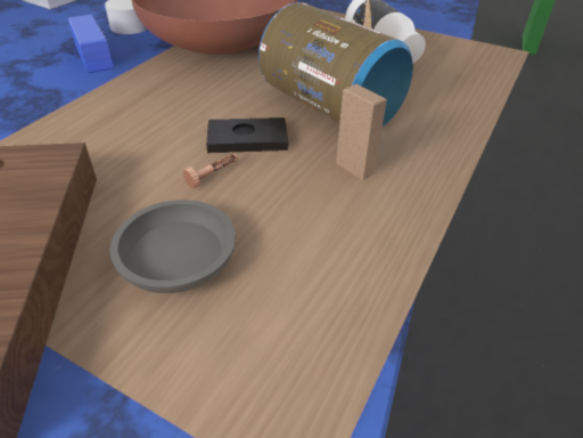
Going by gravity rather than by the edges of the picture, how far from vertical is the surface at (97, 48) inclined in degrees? around 1°
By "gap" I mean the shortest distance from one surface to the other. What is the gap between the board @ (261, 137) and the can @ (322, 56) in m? around 0.021 metres
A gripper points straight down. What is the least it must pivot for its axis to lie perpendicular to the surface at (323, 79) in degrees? around 75°
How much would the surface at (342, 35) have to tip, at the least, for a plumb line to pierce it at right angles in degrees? around 20°
